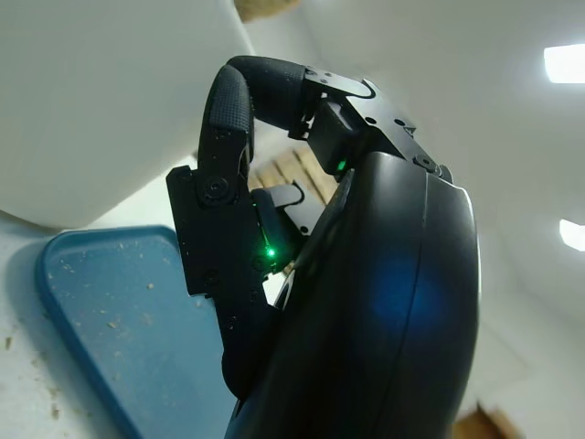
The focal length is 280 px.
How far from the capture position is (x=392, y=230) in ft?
0.20

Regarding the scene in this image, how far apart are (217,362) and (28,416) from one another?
15.2 cm

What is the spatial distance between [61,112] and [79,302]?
0.11 meters

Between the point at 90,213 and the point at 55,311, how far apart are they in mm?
63

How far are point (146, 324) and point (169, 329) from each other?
23 millimetres

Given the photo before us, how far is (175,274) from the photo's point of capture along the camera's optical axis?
27.0 cm

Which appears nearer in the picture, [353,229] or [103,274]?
[353,229]

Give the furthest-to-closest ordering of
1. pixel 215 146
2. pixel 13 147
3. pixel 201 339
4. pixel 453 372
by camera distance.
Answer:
pixel 201 339 > pixel 13 147 > pixel 215 146 > pixel 453 372

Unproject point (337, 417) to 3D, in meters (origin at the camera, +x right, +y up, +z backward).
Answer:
(0.010, -0.037, -0.050)

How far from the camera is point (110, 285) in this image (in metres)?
0.19

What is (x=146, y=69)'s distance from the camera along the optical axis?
5.18 inches

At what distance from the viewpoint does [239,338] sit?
70 millimetres

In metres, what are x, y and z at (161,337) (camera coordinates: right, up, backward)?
(-0.093, -0.091, -0.207)

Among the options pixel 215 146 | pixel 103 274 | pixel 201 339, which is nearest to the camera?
pixel 215 146

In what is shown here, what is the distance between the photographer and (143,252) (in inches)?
9.61

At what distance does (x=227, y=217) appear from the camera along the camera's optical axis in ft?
0.24

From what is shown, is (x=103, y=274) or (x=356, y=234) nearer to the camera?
(x=356, y=234)

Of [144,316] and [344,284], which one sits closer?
[344,284]

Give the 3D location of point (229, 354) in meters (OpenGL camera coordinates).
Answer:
(-0.014, -0.035, -0.069)

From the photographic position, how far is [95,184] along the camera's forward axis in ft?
0.54

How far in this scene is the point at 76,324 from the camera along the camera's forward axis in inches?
6.06

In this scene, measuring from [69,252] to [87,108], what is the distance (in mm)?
98

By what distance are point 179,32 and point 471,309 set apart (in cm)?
15.3
